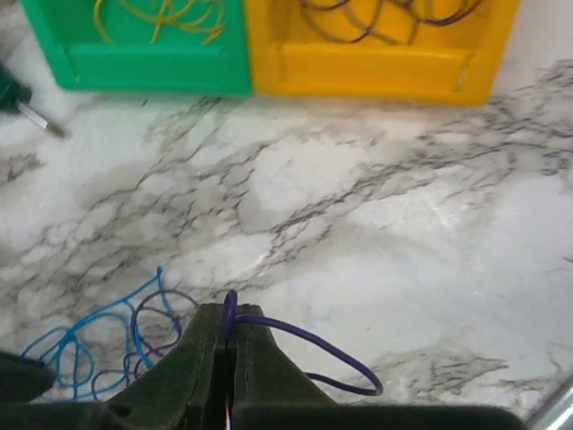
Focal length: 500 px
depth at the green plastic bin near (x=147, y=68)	11 inches
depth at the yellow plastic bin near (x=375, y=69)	10 inches
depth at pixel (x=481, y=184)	11 inches
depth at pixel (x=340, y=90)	10 inches
